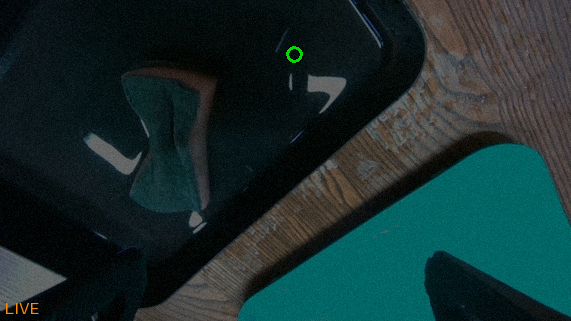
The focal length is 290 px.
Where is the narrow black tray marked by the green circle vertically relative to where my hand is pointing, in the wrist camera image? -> up 5.2 centimetres
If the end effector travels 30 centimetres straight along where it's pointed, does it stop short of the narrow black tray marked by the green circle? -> no
